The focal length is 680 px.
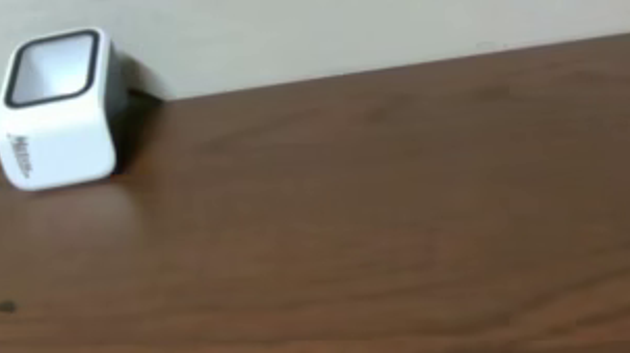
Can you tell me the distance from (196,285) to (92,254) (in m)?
0.090

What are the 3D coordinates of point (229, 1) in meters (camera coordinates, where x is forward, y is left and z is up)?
(0.580, 0.074, 0.151)

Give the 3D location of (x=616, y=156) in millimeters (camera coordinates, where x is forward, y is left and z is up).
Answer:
(426, -189, 12)

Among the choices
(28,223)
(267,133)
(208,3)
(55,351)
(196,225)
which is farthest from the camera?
(208,3)

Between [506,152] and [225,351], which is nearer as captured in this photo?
[225,351]

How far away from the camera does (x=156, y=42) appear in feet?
1.978

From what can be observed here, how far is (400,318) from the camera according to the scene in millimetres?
339

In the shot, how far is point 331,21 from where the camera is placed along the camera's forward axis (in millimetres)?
587

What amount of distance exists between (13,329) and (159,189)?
14.6 centimetres

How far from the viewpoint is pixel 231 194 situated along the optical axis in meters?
0.470

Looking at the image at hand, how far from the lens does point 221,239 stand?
0.425 meters

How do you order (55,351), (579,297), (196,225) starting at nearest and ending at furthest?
1. (579,297)
2. (55,351)
3. (196,225)

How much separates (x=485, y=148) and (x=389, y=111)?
9.7cm

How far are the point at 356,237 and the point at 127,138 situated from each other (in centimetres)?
26.3

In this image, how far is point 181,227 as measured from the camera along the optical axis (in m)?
0.445

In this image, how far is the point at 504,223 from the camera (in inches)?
15.36

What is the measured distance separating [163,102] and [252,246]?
10.34 inches

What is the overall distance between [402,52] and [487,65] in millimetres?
75

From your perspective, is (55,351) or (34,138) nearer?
(55,351)

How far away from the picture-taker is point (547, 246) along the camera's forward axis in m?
0.366

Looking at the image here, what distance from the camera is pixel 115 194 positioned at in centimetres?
49.9

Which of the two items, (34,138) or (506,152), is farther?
(34,138)

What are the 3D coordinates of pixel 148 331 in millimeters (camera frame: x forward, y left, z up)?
(363, 90, -84)
